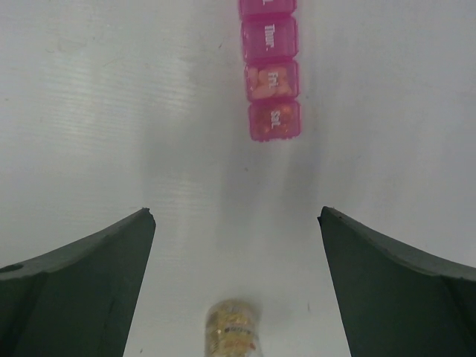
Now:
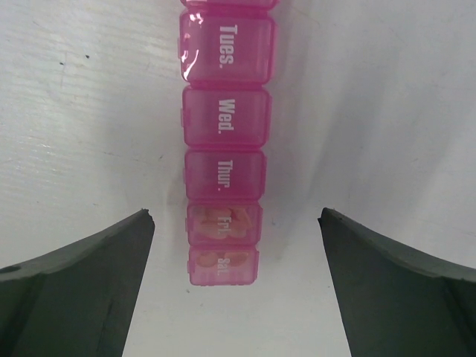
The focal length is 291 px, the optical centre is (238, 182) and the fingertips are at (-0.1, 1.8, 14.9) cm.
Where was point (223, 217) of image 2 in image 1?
[272, 73]
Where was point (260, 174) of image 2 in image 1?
[294, 34]
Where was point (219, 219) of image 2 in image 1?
[269, 75]
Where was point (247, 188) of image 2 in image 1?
[286, 47]
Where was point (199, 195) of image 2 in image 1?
[253, 56]
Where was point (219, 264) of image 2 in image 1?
[272, 117]
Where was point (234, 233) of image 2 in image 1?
[281, 89]
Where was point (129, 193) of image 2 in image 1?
[198, 79]
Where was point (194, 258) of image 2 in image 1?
[253, 115]
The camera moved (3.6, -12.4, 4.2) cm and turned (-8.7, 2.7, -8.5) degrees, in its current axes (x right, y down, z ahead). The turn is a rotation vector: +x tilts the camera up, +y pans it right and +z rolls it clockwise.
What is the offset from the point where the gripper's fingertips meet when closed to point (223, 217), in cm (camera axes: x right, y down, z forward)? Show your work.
Same point in image 1: (272, 73)
Lens distortion: small
With the camera's turn undone = (272, 73) rotated by (8.7, -2.7, 8.5) degrees = (280, 26)
Disparity in y = 26 - 217 = -191 px
Pixels from centre = 26 - 182 = -156 px
Depth = (focal length * move down - pixels from centre * move ahead) / disparity = (291 * (-12.4) - (-156) * 4.2) / (-191) = (-3608.4 - (-655.2)) / (-191) = -2953.2 / (-191) = 15.5 cm
Right of the camera = (x - centre x) * depth / focal length = (223 - 238) * 15.5 / 291 = -0.8 cm
Down from the camera = (y - centre y) * depth / focal length = (217 - 182) * 15.5 / 291 = 1.9 cm
From the fingertips = (right, down, depth) - fingertips = (-0.8, 1.9, 15.5) - (-0.1, 1.8, 14.9) = (-0.7, 0.1, 0.6) cm
Would closing now pinch that exact spot? yes
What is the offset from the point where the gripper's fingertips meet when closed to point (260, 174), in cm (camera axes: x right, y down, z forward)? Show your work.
Same point in image 1: (294, 34)
Lens distortion: small
With the camera's turn undone = (294, 34) rotated by (8.7, -2.7, 8.5) degrees = (311, -14)
Disparity in y = -14 - 174 = -188 px
Pixels from centre = -14 - 182 = -196 px
Depth = (focal length * move down - pixels from centre * move ahead) / disparity = (291 * (-12.4) - (-196) * 4.2) / (-188) = (-3608.4 - (-823.2)) / (-188) = -2785.2 / (-188) = 14.8 cm
Right of the camera = (x - centre x) * depth / focal length = (260 - 238) * 14.8 / 291 = 1.1 cm
Down from the camera = (y - centre y) * depth / focal length = (174 - 182) * 14.8 / 291 = -0.4 cm
From the fingertips = (right, down, depth) - fingertips = (1.1, -0.4, 14.8) - (-0.1, 1.8, 14.9) = (1.2, -2.2, -0.1) cm
Would closing now pinch that exact spot? no
